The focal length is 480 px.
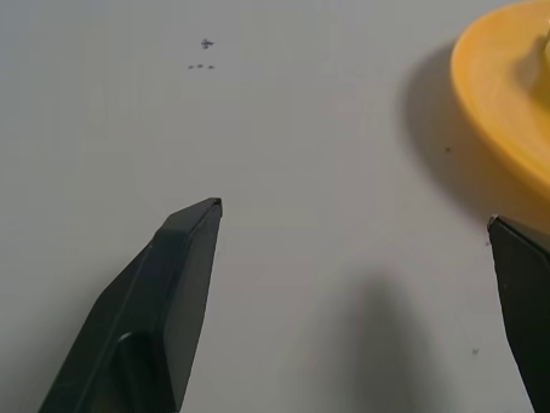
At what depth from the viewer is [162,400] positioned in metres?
0.087

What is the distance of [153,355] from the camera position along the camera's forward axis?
0.081 metres

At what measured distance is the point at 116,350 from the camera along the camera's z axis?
77 mm

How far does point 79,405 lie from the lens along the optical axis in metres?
0.068

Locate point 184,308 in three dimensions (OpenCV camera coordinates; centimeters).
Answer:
(-1.7, 1.9, 9.4)

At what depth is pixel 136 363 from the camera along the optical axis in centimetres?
8.2

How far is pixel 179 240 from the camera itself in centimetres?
10.1

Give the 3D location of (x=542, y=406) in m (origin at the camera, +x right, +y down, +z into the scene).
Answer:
(0.052, 0.039, 0.089)

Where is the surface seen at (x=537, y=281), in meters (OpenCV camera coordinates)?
(0.055, 0.016, 0.095)

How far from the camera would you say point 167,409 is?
0.290 feet

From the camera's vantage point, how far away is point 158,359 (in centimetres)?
8.2

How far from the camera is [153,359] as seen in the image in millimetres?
82
